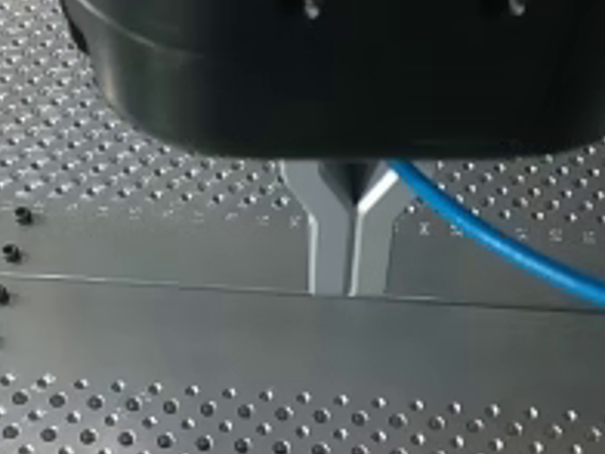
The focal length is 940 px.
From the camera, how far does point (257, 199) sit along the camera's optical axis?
0.59 meters

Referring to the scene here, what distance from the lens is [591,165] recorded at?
2.030 ft

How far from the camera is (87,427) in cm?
48.3

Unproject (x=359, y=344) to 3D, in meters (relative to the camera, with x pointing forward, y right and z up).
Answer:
(0.522, 0.032, -0.065)

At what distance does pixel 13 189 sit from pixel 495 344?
0.31 m

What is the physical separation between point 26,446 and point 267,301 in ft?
0.50

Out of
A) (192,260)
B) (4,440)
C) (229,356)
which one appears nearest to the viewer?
(4,440)

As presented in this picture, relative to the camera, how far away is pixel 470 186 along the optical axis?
60.3cm

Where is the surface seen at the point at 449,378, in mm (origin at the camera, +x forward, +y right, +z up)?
(510, 79, -82)

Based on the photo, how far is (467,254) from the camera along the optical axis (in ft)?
1.86

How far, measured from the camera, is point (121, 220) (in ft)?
1.89

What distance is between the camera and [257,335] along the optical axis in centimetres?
52.3

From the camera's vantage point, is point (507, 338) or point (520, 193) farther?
point (520, 193)

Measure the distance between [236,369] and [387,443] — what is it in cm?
9.1

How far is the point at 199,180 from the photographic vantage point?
0.60 metres

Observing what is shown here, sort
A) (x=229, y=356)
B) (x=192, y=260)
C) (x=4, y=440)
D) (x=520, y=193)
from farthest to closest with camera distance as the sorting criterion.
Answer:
(x=520, y=193)
(x=192, y=260)
(x=229, y=356)
(x=4, y=440)

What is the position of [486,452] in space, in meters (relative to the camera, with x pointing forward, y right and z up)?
(0.482, 0.094, -0.116)

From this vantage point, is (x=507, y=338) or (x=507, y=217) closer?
(x=507, y=338)

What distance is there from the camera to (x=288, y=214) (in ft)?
1.91

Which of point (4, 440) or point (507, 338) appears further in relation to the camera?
point (507, 338)

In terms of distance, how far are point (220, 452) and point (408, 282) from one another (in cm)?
15.2

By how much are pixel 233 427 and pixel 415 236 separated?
0.557 ft

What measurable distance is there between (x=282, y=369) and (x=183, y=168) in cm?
16.4
